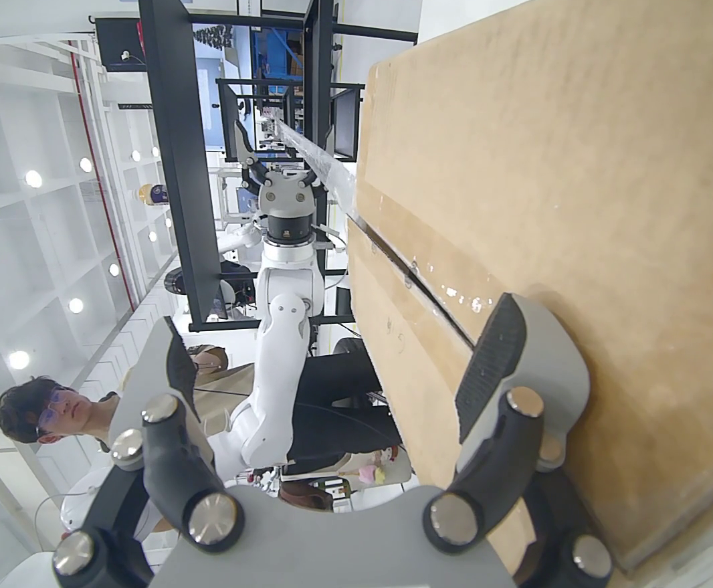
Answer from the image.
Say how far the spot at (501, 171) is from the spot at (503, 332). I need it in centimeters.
6.1 cm.
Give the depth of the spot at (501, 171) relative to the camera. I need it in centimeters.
11.4 cm.
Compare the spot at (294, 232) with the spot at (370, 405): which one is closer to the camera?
The spot at (294, 232).
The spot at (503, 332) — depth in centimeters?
9.0 cm.
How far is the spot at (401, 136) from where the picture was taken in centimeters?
19.9 cm.
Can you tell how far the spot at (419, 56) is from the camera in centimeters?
16.6 cm.
